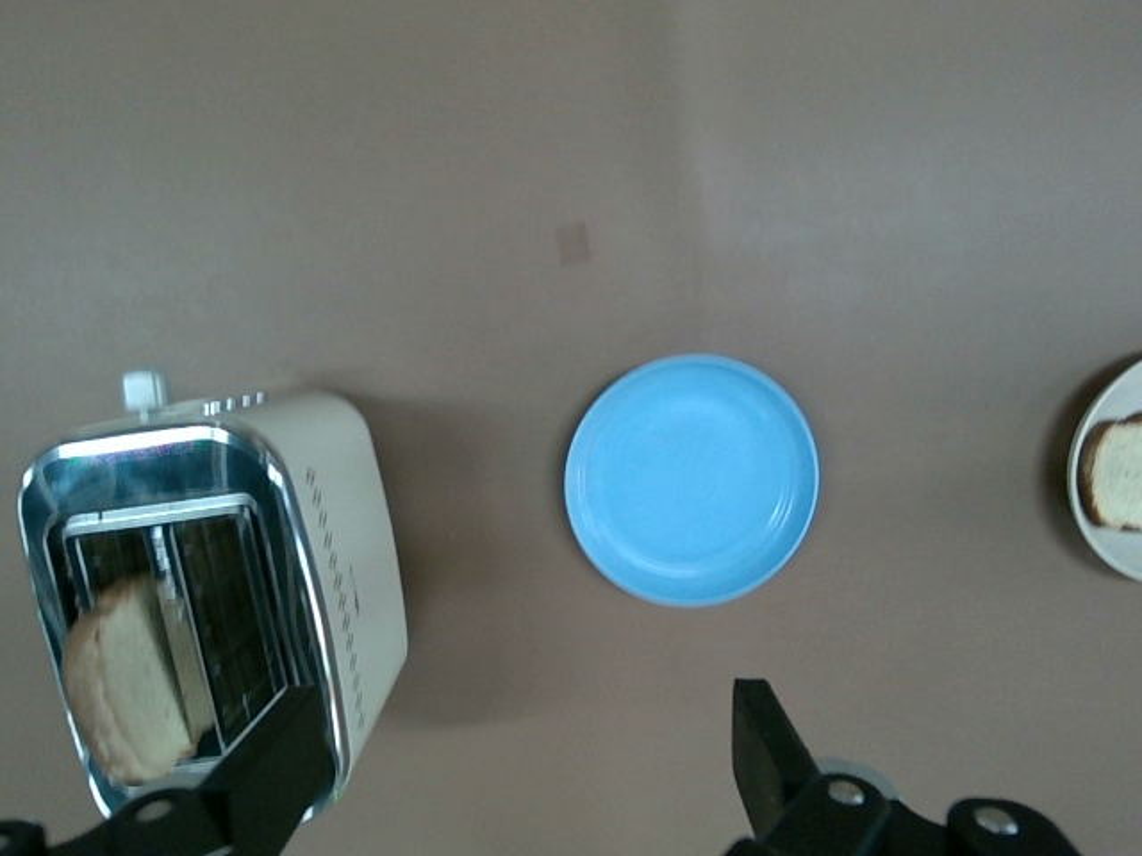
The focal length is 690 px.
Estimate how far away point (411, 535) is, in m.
0.564
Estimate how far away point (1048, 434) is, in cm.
56.1
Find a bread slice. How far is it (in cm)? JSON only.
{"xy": [120, 687], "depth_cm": 34.8}
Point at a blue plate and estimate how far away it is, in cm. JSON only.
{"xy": [691, 477], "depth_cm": 55.3}
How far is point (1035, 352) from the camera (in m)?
0.551
